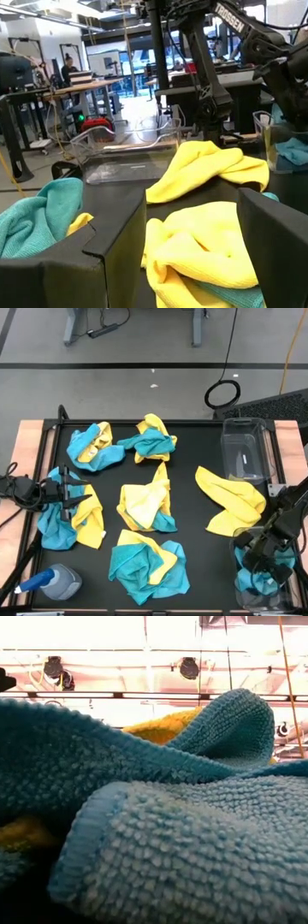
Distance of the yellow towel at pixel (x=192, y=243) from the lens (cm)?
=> 29.0
